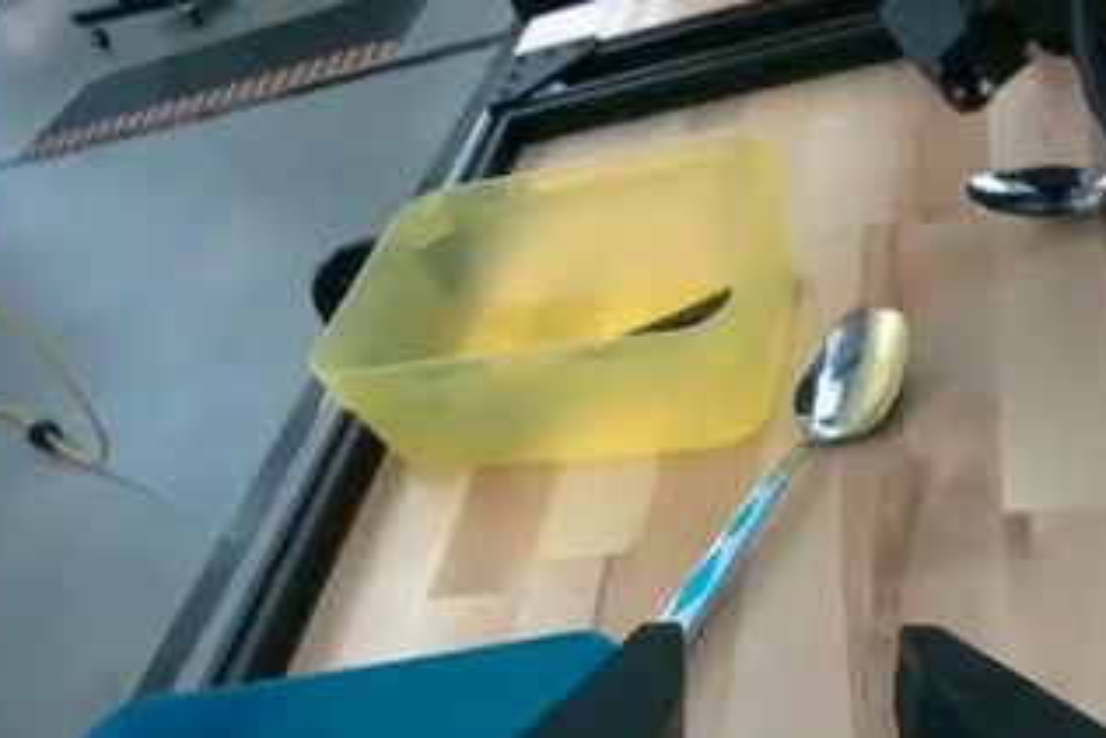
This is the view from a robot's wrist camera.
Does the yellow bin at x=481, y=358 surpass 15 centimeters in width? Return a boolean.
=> True
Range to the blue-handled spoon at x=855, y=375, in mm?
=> Approximately 420 millimeters
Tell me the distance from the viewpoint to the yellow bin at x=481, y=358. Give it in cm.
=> Approximately 42.9 centimeters
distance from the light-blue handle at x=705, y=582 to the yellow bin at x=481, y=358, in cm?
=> Approximately 12.5 centimeters
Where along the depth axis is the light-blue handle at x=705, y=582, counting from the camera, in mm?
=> Approximately 383 millimeters
